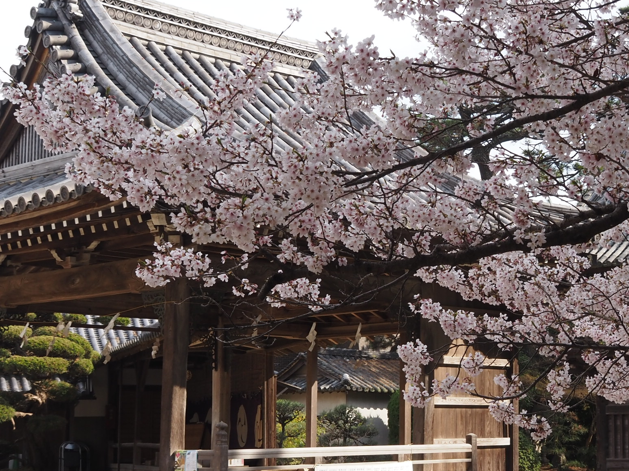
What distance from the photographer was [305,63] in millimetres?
14699

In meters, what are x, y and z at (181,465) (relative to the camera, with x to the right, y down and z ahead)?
(-1.26, 2.21, 9.80)

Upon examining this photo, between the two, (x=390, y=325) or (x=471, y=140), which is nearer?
(x=471, y=140)

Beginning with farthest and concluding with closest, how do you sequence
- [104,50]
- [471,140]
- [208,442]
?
[208,442] → [104,50] → [471,140]

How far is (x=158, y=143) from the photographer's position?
436 cm

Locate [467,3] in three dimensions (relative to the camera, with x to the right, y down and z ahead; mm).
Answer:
(621, -944, 4110)

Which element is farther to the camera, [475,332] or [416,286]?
[416,286]

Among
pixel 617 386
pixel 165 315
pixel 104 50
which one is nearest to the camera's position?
pixel 617 386

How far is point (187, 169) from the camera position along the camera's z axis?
4236 millimetres

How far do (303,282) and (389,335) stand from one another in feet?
32.4

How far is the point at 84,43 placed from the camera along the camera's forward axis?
12.8 meters

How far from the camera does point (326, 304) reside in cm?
576

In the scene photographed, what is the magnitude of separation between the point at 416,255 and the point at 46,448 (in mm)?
16610

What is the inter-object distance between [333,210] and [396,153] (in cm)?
47

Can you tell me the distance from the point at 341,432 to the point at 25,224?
47.0 ft

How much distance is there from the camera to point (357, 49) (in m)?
4.11

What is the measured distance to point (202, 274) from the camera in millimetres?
6071

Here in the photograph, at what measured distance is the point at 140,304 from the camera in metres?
13.4

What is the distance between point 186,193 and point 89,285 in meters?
7.00

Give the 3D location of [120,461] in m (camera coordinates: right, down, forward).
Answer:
(-3.70, 4.35, 19.71)

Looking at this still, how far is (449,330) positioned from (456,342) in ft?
3.18

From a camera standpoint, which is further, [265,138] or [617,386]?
[617,386]

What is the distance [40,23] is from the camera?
514 inches
